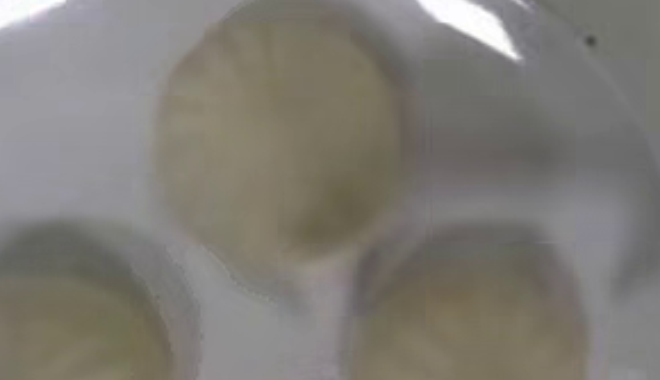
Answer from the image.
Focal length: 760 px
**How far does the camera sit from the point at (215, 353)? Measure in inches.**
10.4 in

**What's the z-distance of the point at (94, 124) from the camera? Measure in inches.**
10.4 in

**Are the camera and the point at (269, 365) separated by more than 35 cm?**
no

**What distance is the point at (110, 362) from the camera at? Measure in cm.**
23.5 cm

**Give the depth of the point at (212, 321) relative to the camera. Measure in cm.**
26.5 cm

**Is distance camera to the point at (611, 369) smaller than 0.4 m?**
yes

